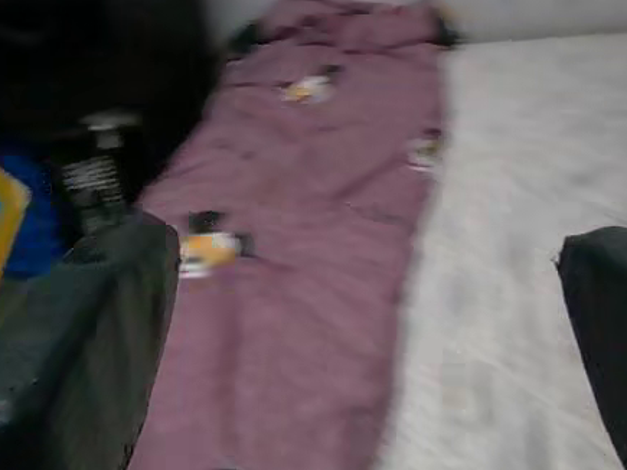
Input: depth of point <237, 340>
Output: about 58.0 cm
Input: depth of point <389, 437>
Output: about 48.9 cm
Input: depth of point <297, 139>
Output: about 90.5 cm
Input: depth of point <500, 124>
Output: about 90.0 cm
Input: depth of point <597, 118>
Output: about 86.7 cm
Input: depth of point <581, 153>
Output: about 80.2 cm
